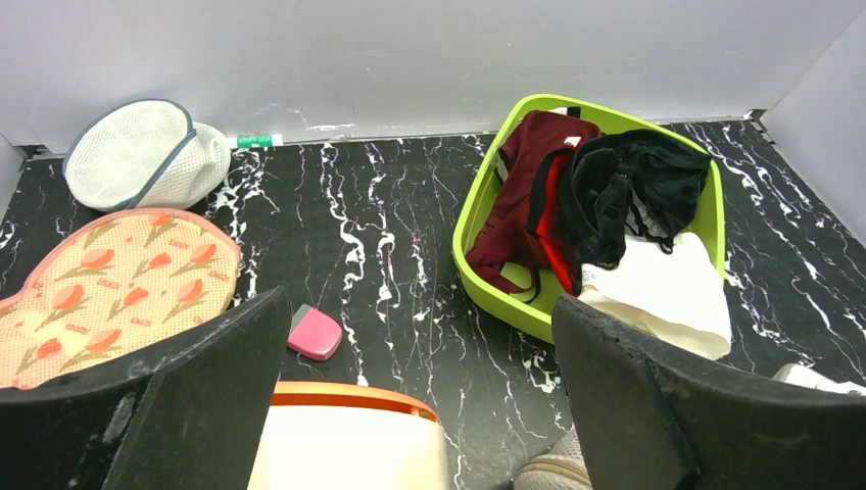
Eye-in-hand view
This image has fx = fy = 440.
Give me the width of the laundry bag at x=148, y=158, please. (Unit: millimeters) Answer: I'd put it at 186 mm.
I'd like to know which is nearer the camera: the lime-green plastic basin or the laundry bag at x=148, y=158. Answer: Closer: the lime-green plastic basin
